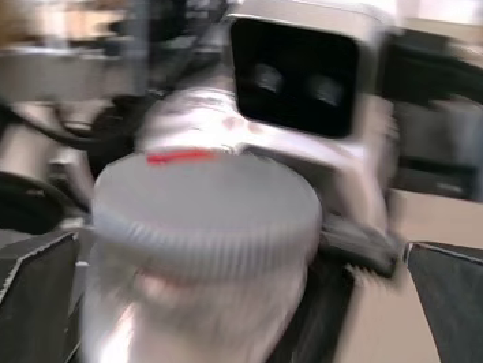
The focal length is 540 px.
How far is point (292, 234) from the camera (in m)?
0.102
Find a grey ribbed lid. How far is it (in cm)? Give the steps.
Location: (208, 216)
Opposite edges: (93, 216), (319, 216)
Span in pixels = 319 - 93 = 226 px
True span ≈ 4.6 cm
Distance = focal length * true span / span in pixels = 540 * 4.6 / 226 = 11.0 cm
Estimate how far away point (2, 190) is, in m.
0.291
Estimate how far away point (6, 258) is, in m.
0.078
